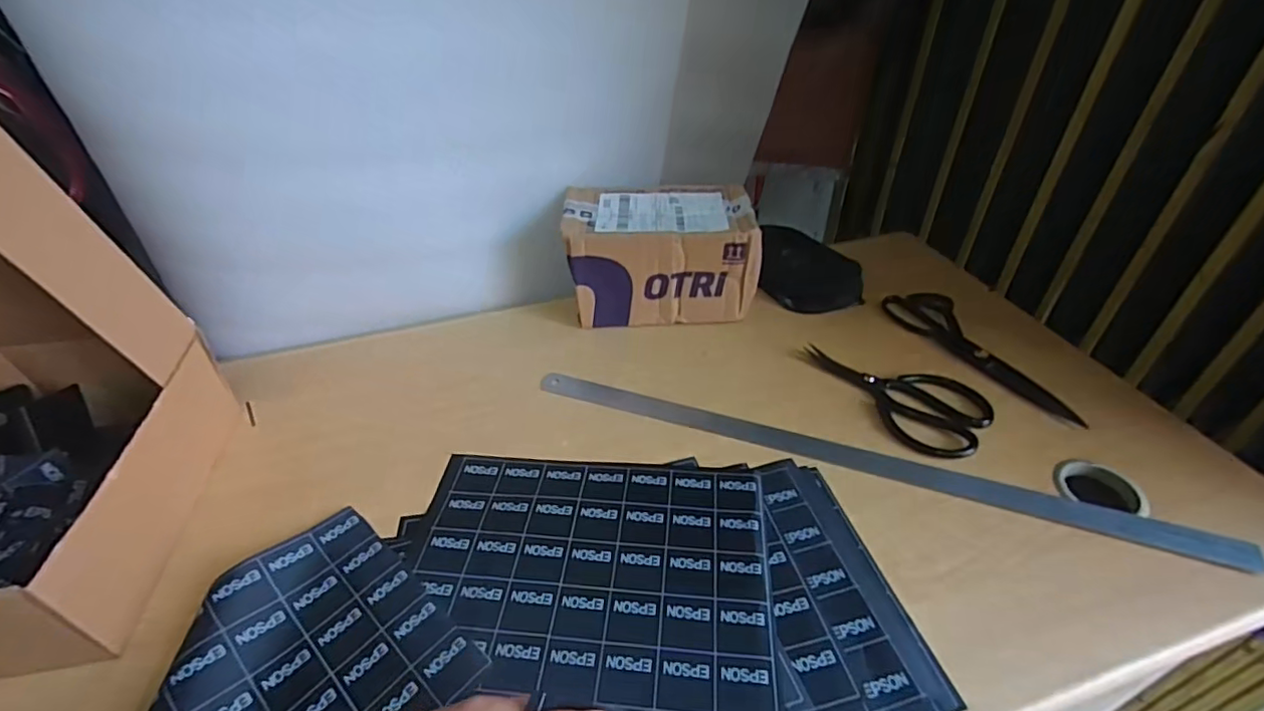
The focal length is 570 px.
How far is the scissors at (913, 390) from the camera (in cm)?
59.5
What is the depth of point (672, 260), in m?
0.651
